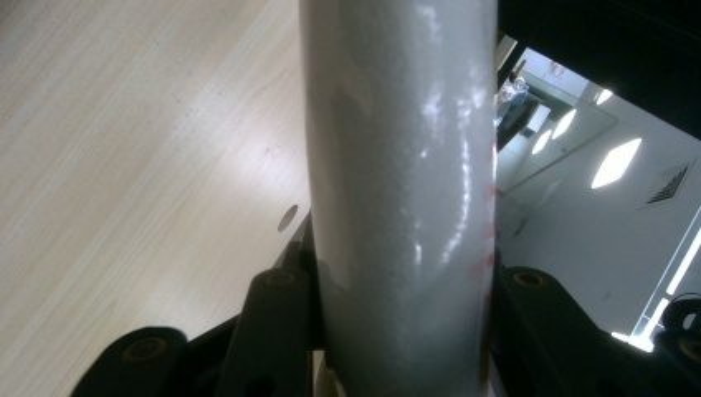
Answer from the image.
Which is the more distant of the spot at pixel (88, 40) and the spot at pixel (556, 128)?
The spot at pixel (556, 128).

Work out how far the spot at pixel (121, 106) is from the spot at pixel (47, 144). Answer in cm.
4 cm.

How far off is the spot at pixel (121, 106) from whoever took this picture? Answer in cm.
19 cm.

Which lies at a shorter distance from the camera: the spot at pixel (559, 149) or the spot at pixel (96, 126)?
The spot at pixel (96, 126).

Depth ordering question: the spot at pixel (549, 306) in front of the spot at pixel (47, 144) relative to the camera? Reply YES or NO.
YES.

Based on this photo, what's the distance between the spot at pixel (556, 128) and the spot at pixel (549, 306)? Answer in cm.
426 cm.

